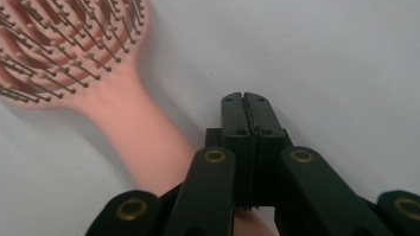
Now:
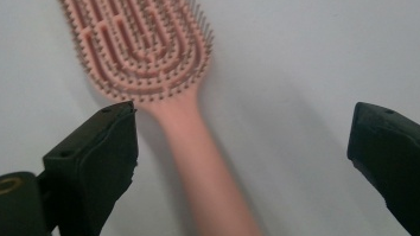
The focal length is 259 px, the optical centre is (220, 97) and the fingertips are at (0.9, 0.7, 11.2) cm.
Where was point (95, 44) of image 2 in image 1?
out of view
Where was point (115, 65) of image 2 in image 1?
[19, 58]
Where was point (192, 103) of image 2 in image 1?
[130, 79]
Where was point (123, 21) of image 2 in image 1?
out of view
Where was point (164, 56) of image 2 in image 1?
[81, 29]
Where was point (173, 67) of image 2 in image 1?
[96, 39]
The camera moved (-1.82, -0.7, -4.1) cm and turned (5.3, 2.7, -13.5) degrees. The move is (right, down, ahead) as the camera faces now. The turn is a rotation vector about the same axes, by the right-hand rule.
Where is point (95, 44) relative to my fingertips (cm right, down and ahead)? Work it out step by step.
Match in image 1: out of view, so can't triangulate
Depth by eye ≈ 15.0 cm
Right of the camera = (x - centre x) · depth / focal length = (95 - 220) · 15.0 / 259 = -7.2 cm
Down from the camera = (y - centre y) · depth / focal length = (44 - 97) · 15.0 / 259 = -3.1 cm
Offset = (right, down, depth) - fingertips = (-7.2, -3.1, 15.0) - (0.9, 0.7, 11.2) = (-8.1, -3.8, 3.8) cm
Between the fingers? no
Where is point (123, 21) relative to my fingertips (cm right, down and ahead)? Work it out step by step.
Match in image 1: out of view, so can't triangulate
Depth by eye ≈ 15.5 cm
Right of the camera = (x - centre x) · depth / focal length = (123 - 220) · 15.5 / 259 = -5.8 cm
Down from the camera = (y - centre y) · depth / focal length = (21 - 97) · 15.5 / 259 = -4.5 cm
Offset = (right, down, depth) - fingertips = (-5.8, -4.5, 15.5) - (0.9, 0.7, 11.2) = (-6.7, -5.2, 4.3) cm
Between the fingers? no
